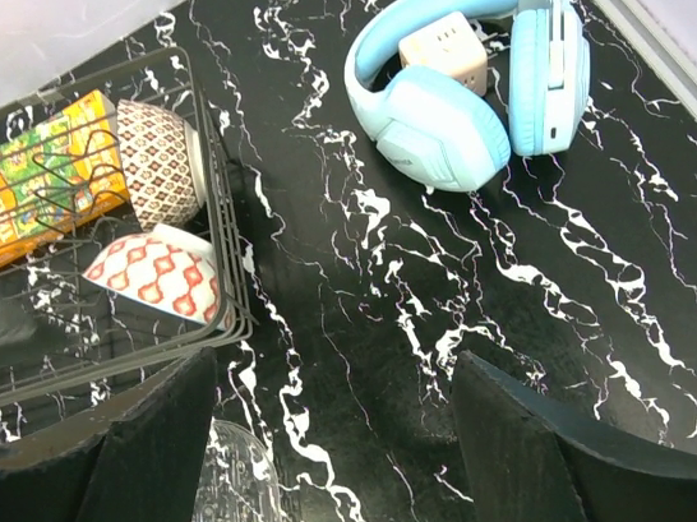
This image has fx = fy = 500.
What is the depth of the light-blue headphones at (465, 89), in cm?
38.0
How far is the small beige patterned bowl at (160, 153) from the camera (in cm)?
38.3
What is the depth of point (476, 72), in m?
0.409
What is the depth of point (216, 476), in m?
0.422
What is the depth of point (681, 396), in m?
0.349
